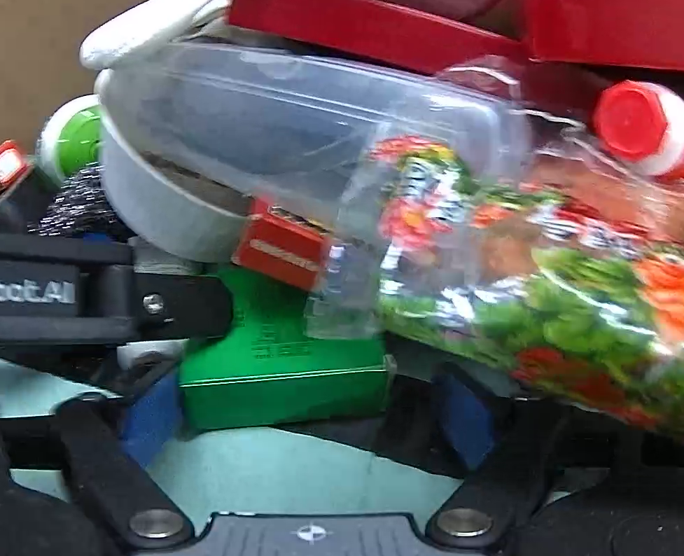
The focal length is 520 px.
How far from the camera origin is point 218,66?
141mm

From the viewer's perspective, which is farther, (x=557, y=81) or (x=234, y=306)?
(x=234, y=306)

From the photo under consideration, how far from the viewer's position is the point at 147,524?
57 mm

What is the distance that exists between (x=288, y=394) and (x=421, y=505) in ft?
0.164

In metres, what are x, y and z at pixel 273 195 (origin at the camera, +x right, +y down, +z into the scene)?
(-0.019, -0.023, 0.142)

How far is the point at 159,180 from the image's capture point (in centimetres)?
17.0

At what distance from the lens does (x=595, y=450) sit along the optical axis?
82 mm

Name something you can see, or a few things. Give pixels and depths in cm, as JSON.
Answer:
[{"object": "green box", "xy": [283, 359], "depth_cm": 15.2}, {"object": "floral plastic bag", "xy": [612, 303], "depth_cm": 5.7}]

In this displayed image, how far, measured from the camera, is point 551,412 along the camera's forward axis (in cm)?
8.9

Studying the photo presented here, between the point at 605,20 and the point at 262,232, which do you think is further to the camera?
the point at 262,232

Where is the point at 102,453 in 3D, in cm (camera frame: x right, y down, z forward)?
(-3.6, 2.8, 7.2)

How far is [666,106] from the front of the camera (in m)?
0.095

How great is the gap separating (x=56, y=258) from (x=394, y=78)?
3.29 inches

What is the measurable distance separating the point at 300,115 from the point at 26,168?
0.581ft

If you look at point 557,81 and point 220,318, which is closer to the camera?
point 557,81

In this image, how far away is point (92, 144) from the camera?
0.250 meters

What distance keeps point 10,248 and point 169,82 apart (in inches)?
3.52

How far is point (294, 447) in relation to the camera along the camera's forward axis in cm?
15.0
